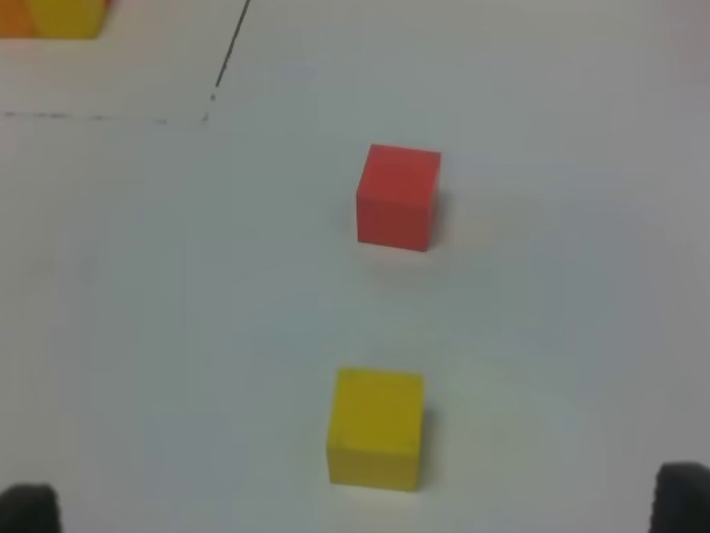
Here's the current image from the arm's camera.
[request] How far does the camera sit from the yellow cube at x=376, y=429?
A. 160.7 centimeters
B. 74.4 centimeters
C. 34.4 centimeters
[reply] C.
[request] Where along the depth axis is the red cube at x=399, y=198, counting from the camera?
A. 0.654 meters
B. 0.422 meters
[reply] B.
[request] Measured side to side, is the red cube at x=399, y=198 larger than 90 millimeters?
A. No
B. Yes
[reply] A.
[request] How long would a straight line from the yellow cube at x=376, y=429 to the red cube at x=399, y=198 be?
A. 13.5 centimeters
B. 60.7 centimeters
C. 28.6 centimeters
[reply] A.
